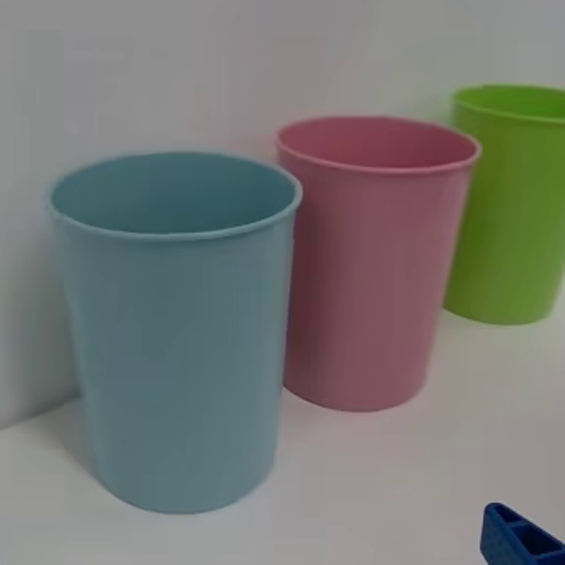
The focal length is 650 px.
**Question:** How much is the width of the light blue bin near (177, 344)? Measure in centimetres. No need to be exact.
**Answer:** Roughly 14 cm

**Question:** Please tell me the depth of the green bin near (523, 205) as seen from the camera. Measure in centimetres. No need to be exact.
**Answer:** Roughly 64 cm

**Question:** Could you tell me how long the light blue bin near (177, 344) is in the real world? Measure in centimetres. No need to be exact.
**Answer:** Roughly 27 cm

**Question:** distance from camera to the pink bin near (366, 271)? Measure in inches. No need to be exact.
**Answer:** Roughly 20 in

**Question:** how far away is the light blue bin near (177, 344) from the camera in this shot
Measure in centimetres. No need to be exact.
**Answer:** Roughly 40 cm

